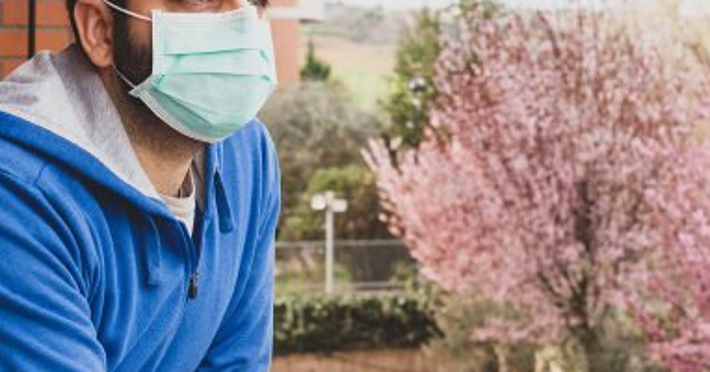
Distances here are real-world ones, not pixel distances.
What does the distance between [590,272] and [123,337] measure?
5.04m

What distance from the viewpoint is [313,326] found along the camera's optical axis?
918 cm

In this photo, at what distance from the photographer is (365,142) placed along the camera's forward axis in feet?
37.8

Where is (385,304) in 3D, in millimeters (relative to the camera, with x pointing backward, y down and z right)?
(-9286, 923, 240)

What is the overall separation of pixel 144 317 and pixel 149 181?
12 centimetres

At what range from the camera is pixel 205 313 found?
1.10 meters

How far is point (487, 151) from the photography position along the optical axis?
20.7ft

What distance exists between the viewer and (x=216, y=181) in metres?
1.14

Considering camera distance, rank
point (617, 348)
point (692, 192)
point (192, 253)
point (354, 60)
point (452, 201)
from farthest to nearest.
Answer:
1. point (354, 60)
2. point (452, 201)
3. point (617, 348)
4. point (692, 192)
5. point (192, 253)

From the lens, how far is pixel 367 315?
930cm

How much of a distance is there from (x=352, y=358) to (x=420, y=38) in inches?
170

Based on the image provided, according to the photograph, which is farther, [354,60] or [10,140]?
[354,60]

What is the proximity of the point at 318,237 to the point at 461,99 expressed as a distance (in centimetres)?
415

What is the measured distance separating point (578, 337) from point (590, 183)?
0.78 m

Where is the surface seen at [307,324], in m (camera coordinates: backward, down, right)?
(-9.22, 1.07, -0.37)

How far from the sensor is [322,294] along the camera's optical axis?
9.42m

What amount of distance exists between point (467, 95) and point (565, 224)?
124 centimetres

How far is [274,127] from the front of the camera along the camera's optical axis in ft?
37.4

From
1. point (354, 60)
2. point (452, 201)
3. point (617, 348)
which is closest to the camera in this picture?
point (617, 348)

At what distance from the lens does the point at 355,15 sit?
44.6 ft

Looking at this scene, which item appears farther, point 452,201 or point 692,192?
point 452,201

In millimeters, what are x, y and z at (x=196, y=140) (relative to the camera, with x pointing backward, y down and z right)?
(-1108, -43, -149)
